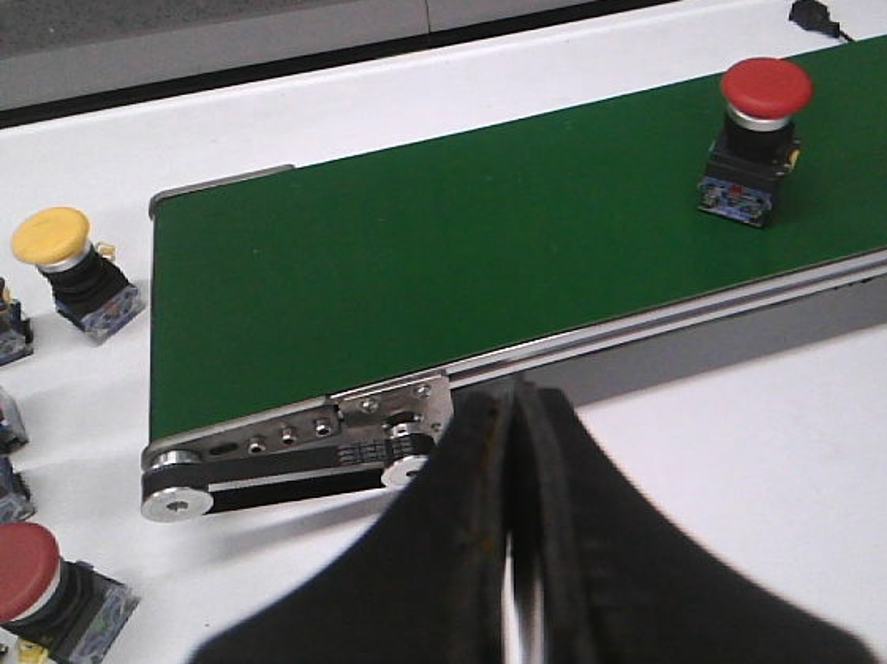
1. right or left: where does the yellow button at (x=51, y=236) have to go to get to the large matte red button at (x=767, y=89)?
Right.
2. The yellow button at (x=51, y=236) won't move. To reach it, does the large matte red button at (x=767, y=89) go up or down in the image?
Down.
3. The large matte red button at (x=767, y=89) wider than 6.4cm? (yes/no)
No.
